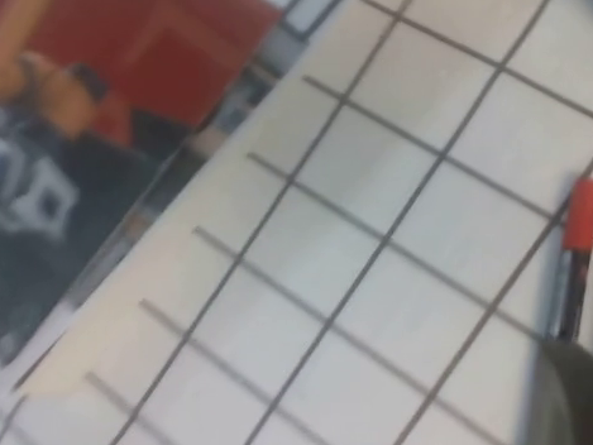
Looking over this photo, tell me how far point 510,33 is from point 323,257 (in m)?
0.115

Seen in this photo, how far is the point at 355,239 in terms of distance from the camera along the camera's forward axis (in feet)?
1.014

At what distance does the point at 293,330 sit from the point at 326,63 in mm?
115

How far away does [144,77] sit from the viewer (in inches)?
12.24

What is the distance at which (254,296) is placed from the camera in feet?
1.049

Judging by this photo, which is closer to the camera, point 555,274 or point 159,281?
point 555,274

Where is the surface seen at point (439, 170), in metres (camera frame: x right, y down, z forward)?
(0.057, -0.021, 0.303)

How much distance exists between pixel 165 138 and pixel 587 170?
16.0 centimetres

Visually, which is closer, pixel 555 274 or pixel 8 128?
pixel 555 274

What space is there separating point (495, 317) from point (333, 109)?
111mm

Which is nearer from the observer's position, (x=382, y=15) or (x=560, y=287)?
(x=560, y=287)

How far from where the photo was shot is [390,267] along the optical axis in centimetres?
30.2

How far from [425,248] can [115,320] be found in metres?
0.139

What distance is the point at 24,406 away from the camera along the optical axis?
13.72 inches

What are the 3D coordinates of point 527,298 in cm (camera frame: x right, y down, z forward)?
(8.5, 2.8, 28.0)

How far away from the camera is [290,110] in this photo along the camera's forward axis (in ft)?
1.090

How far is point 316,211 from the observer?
31.8 centimetres

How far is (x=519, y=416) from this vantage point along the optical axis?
27.1cm

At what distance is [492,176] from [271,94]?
0.091m

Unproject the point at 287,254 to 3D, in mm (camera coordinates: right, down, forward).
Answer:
(-4, 14, 318)

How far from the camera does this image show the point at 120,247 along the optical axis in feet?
0.991
